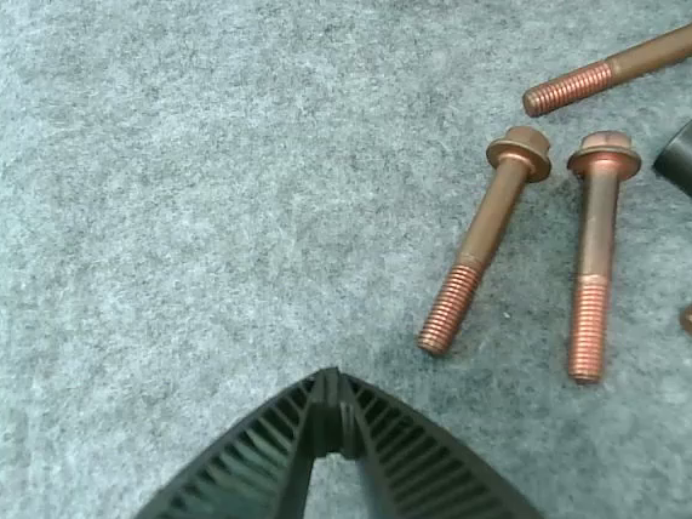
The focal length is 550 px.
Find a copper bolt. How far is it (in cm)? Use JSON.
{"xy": [518, 158], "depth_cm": 16.8}
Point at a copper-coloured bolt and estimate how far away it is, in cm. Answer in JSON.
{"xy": [605, 160], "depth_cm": 16.3}
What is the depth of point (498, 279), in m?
0.168
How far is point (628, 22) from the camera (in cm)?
19.7
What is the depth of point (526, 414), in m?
0.153
